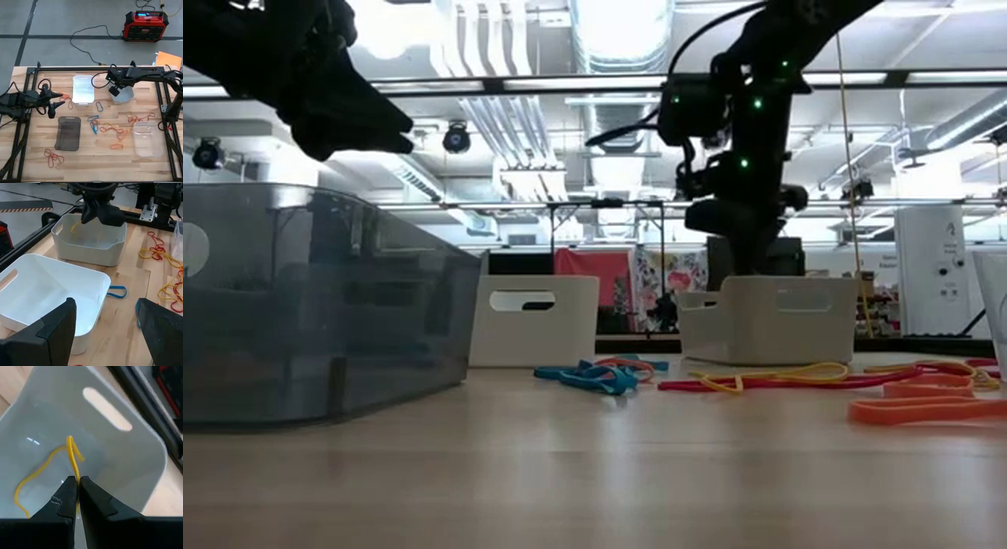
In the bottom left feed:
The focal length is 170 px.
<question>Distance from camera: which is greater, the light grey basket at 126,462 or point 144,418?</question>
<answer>point 144,418</answer>
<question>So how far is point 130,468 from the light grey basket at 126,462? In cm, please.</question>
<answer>1.0</answer>
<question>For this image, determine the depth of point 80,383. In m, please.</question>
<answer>0.139</answer>
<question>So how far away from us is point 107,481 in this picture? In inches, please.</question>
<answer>7.8</answer>
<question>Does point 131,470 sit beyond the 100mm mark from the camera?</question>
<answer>yes</answer>
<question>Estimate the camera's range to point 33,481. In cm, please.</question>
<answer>18.2</answer>
